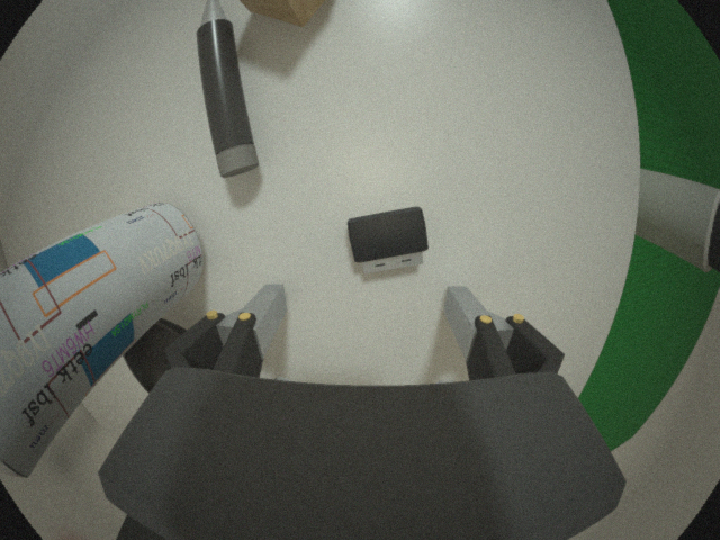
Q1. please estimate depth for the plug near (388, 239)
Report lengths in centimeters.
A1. 10.3

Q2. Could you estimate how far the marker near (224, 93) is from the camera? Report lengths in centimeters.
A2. 7.4

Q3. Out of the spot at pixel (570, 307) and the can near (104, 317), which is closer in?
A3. can near (104, 317)

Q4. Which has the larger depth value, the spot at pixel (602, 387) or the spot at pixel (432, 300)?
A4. spot at pixel (602, 387)

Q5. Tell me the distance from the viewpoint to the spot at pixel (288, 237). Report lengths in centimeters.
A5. 11.4

